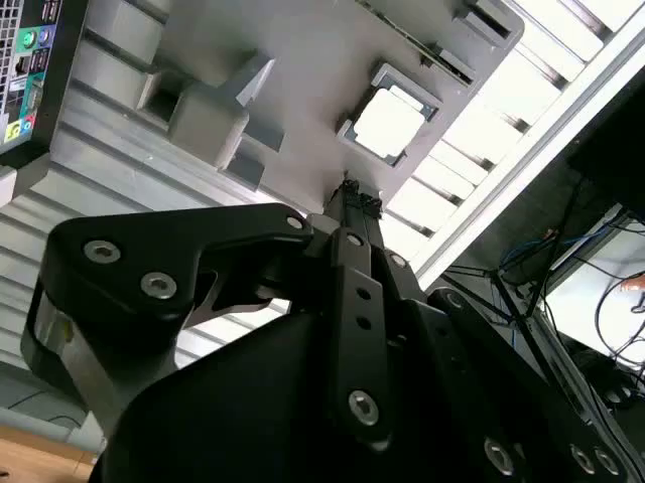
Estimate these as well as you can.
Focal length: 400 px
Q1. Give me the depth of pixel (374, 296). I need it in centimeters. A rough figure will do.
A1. roughly 9 centimeters

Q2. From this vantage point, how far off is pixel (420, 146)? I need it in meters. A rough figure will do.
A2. roughly 0.32 meters

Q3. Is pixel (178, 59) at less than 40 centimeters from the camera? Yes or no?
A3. yes

